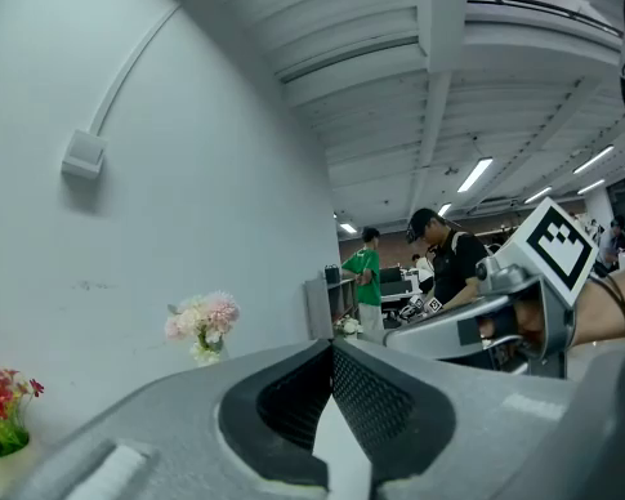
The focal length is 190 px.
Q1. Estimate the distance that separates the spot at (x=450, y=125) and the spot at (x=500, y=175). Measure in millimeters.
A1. 2569 mm

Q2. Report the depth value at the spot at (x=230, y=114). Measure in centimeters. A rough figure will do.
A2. 76 cm

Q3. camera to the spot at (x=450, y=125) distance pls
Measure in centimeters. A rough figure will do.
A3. 177 cm

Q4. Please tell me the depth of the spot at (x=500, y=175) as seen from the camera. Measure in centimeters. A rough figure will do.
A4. 288 cm

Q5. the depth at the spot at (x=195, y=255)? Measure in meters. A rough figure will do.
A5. 0.56 m

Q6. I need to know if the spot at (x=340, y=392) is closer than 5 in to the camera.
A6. yes

